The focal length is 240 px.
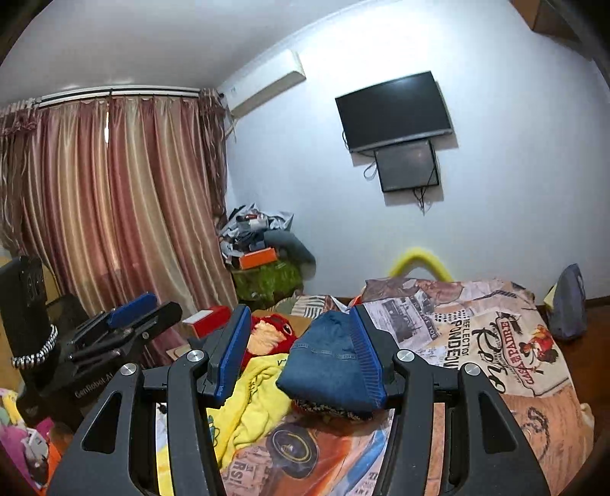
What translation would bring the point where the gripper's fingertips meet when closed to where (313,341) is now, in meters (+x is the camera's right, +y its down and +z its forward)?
(0.036, 0.178, 0.417)

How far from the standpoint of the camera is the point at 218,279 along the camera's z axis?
1.94 meters

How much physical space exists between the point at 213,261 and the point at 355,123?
156.0cm

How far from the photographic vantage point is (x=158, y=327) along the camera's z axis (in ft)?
0.49

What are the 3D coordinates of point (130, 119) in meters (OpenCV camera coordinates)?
(-1.439, -1.150, 1.404)

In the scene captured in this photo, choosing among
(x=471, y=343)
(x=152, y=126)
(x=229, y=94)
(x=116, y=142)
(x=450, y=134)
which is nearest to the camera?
(x=471, y=343)

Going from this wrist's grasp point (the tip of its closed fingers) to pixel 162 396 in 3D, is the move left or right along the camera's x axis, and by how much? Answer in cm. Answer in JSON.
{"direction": "left", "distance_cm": 5.1}

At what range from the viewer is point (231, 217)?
2.26 metres

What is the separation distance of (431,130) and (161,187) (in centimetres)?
204.8

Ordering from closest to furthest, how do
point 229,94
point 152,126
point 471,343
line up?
point 471,343 → point 152,126 → point 229,94

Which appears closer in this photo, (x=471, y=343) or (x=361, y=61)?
(x=471, y=343)

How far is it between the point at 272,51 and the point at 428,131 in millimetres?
1519

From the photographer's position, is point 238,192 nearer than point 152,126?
No

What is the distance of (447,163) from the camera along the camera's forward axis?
118.9 cm

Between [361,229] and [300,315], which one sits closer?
[300,315]

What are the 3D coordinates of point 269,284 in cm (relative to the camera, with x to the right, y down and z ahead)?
(-21.5, 24.1, 176.6)

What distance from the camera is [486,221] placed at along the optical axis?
1131mm

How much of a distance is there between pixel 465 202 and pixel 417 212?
1.139 feet

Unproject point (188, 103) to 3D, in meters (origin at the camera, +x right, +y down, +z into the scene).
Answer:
(-1.115, -1.523, 1.861)

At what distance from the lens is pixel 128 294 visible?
1.39m

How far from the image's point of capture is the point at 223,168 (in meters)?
2.21

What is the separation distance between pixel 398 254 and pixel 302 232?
83.5cm

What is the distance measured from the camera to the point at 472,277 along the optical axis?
1.28 m

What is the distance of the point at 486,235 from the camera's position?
1153 mm

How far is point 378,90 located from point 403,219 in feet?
2.96

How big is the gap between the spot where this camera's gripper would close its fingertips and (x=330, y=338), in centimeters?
46.1

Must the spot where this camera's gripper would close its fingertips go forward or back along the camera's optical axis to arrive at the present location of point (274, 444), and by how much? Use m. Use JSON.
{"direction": "forward", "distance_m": 0.260}
